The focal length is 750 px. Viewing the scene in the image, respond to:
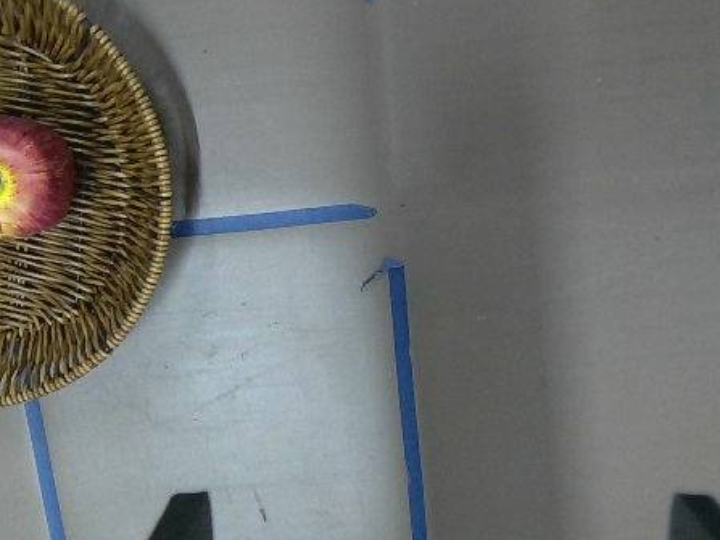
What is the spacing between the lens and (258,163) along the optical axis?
0.44 meters

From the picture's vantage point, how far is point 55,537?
0.49m

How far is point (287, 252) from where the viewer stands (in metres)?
0.45

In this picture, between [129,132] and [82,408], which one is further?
[82,408]

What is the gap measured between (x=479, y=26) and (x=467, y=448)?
25.8 cm

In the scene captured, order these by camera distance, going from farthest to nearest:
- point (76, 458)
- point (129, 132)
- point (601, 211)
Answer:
point (76, 458) → point (601, 211) → point (129, 132)

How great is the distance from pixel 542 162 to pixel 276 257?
0.17m

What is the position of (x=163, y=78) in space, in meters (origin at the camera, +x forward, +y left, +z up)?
(0.432, 0.113, 0.111)

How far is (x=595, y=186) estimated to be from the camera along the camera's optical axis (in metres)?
0.44

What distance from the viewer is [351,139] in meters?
0.44

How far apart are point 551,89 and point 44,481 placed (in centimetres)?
39.8

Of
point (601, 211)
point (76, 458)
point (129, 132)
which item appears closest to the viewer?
point (129, 132)

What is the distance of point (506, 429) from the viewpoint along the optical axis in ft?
1.56

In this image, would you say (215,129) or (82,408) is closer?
(215,129)

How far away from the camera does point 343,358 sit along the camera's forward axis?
46.5cm

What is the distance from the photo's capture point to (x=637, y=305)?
459mm

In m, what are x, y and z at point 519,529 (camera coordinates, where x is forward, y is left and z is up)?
(0.488, -0.104, -0.170)

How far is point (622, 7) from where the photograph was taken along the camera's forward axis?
0.42 m

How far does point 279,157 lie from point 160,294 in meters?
0.11

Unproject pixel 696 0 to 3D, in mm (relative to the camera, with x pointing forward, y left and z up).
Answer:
(424, -191, 153)

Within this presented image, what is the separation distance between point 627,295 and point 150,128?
296 mm

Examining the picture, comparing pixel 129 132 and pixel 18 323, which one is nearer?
pixel 129 132

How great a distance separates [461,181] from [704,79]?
15.1 centimetres
